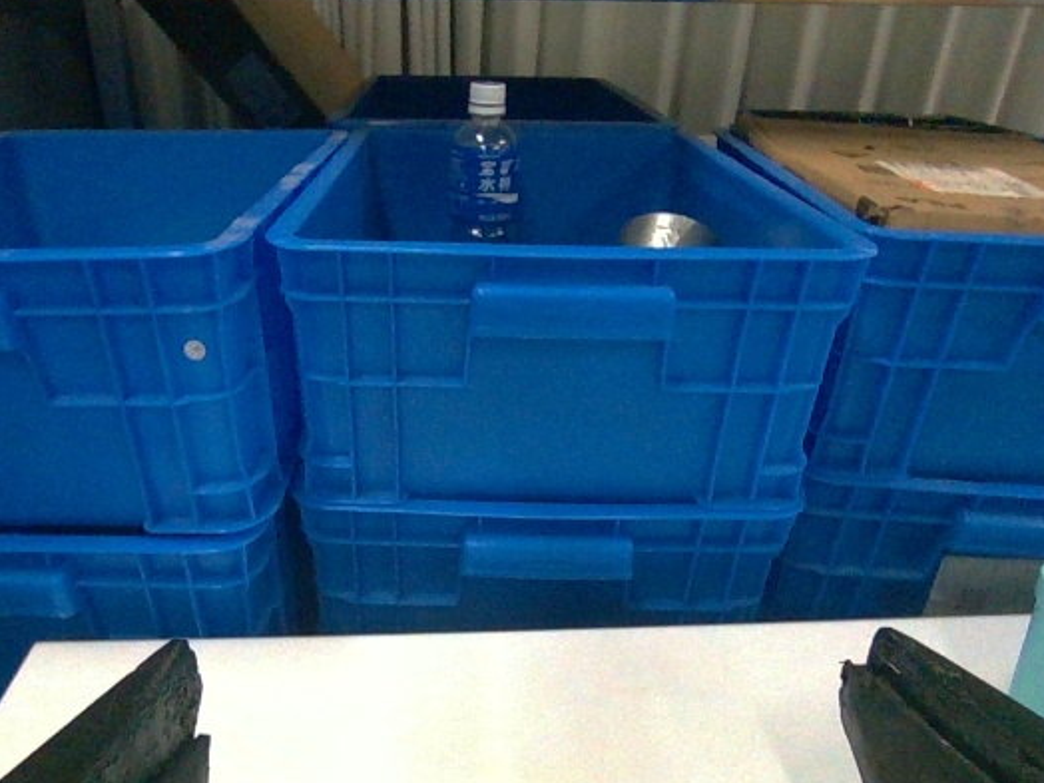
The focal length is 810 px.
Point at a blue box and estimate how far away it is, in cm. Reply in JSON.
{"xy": [566, 363], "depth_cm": 43.4}
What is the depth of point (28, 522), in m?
0.457
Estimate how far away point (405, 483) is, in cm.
48.0
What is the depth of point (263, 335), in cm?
43.7
